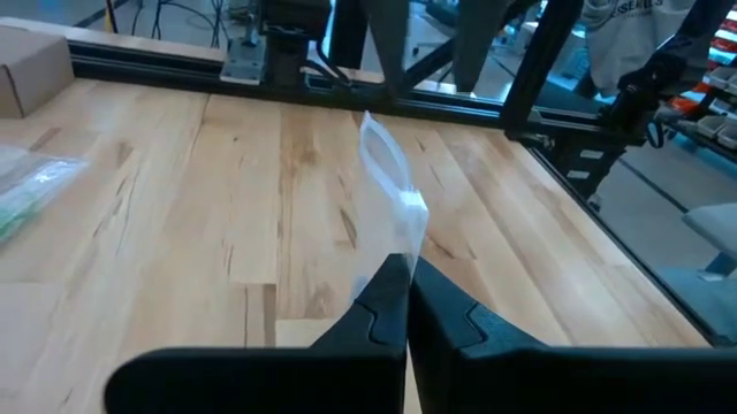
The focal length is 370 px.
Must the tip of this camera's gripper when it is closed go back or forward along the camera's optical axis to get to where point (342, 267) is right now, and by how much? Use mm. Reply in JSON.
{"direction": "forward", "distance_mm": 189}

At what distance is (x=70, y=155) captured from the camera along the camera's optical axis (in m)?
0.335

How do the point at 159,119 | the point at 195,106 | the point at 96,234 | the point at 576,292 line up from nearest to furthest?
the point at 96,234 < the point at 576,292 < the point at 159,119 < the point at 195,106

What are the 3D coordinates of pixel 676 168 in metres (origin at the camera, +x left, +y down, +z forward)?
(-2.213, -0.305, 2.676)

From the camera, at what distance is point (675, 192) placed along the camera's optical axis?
7.644 ft

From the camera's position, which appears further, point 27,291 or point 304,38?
point 304,38

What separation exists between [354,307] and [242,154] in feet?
1.169

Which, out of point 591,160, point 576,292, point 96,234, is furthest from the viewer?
point 591,160

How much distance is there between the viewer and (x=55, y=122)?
0.369 metres

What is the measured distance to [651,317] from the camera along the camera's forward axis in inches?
12.83

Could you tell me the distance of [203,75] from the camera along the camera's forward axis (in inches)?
19.18

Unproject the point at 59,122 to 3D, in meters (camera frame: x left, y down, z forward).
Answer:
(0.313, -0.088, 0.370)

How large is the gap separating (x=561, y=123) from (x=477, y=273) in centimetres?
43.3

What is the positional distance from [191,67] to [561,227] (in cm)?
51.0

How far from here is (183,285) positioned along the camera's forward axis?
0.835 ft

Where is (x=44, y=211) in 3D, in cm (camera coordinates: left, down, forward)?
(24.7, 0.0, 27.9)

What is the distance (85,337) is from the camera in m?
0.213

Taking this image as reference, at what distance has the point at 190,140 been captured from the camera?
1.294ft

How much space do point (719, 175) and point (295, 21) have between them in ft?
11.570

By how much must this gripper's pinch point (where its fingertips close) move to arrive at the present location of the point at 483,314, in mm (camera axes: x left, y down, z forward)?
(-10, 0, -42)

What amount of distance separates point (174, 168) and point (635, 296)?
1.476 ft

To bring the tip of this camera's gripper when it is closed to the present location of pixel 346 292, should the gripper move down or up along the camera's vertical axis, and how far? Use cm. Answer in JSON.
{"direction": "down", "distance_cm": 4.2}

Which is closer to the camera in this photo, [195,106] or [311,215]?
[311,215]

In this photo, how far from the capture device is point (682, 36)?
57.2 cm

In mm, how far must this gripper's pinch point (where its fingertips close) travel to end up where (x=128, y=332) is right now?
198

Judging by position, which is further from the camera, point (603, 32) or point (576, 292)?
point (603, 32)

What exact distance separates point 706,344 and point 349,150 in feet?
1.269
